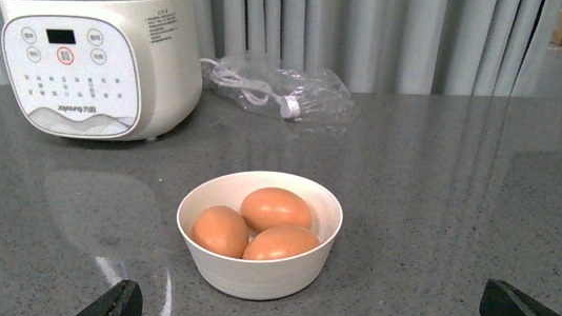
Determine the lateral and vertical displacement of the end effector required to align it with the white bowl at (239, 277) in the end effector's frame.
Left by 2.7 cm; down by 10.7 cm
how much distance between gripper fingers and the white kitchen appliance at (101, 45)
40.9 cm
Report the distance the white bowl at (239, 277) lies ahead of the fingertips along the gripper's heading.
13.0 cm
